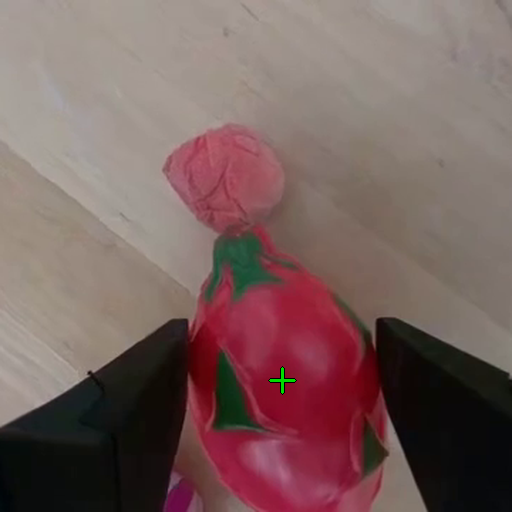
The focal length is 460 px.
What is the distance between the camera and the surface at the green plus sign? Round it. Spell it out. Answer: nine centimetres
